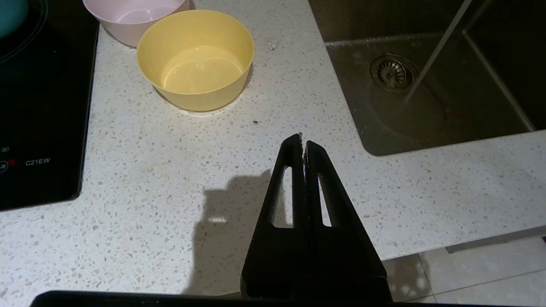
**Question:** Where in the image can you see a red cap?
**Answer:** No red cap in view, so I can't say.

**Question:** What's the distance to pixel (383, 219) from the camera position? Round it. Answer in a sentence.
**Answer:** Pixel (383, 219) is at a depth of 11 inches.

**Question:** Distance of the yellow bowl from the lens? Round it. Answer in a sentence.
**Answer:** From the lens, the yellow bowl is about 13 inches away.

